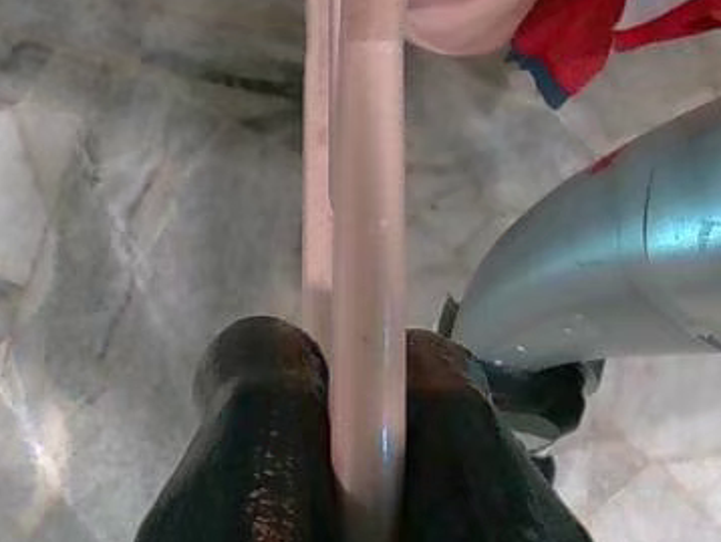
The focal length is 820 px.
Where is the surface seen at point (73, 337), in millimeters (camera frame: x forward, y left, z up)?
(829, 300, -69)

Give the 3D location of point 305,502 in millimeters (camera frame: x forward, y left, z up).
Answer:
(62, 4, -18)

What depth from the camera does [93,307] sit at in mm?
845

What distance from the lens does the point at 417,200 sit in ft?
3.097

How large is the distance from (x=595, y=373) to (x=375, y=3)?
452 mm

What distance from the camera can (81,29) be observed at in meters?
0.985

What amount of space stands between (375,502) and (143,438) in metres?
0.774

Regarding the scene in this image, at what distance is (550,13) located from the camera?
75.7cm

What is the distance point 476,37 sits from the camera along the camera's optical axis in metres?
0.776

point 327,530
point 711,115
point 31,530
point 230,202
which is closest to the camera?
point 327,530

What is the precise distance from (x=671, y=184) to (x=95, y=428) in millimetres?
633

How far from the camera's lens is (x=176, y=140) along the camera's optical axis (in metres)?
0.937

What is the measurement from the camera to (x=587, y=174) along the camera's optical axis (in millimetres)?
383

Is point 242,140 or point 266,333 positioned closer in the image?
point 266,333

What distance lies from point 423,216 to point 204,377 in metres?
0.864

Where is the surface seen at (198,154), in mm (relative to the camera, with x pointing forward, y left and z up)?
(933, 187, 134)

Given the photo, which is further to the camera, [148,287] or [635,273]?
[148,287]

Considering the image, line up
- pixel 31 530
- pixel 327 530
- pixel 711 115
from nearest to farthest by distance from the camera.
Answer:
pixel 327 530 → pixel 711 115 → pixel 31 530

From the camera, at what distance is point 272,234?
903 mm

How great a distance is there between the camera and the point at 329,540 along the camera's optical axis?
62mm

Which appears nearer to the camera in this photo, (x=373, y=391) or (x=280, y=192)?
(x=373, y=391)

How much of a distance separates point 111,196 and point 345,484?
88.4 centimetres

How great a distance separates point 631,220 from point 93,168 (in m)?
0.710
